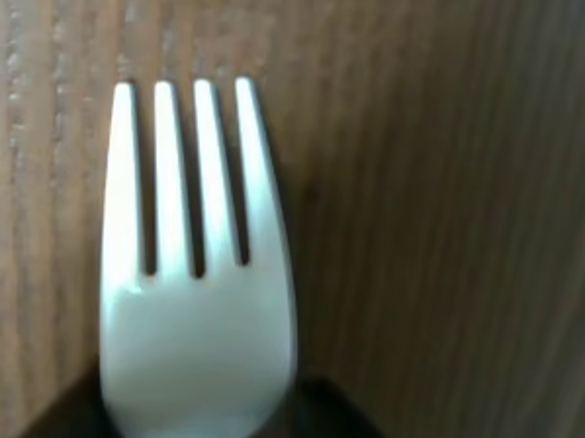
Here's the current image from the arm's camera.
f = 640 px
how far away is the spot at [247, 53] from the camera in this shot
~3.2 inches
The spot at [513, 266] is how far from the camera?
~4.3 inches
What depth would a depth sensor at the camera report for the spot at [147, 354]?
~3.3 inches
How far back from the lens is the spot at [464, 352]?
~4.5 inches
